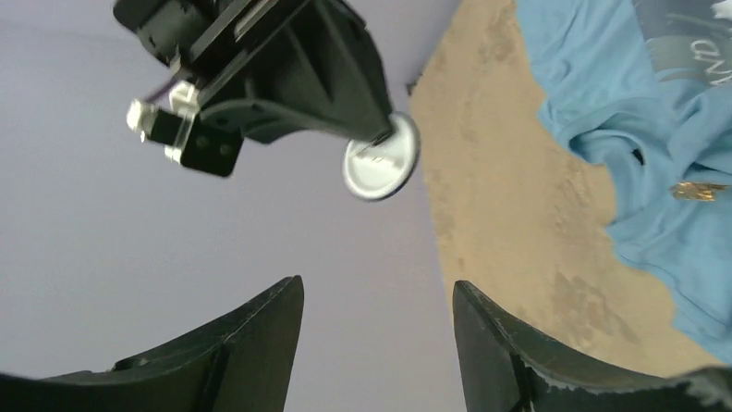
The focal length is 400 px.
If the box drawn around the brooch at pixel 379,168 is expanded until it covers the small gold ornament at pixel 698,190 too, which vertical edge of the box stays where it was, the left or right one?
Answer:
Left.
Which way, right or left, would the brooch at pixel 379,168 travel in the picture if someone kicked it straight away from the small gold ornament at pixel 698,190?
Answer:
Left.
